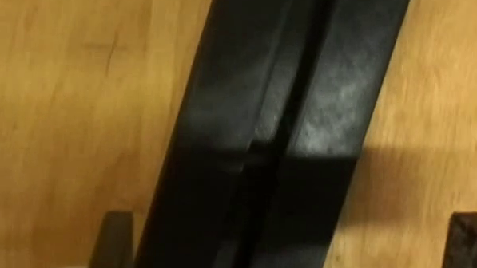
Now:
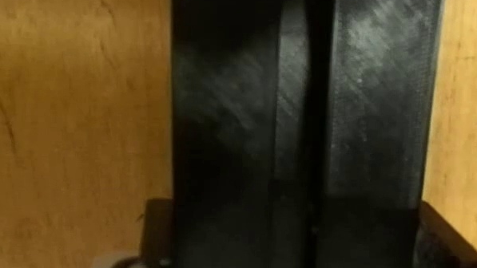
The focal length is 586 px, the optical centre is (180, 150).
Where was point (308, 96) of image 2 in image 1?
moved
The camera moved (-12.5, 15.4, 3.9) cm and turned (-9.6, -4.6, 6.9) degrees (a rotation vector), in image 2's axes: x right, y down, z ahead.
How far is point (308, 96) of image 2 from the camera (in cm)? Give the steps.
In image 1: it moved, so can't triangulate
Depth by eye ~ 14.6 cm
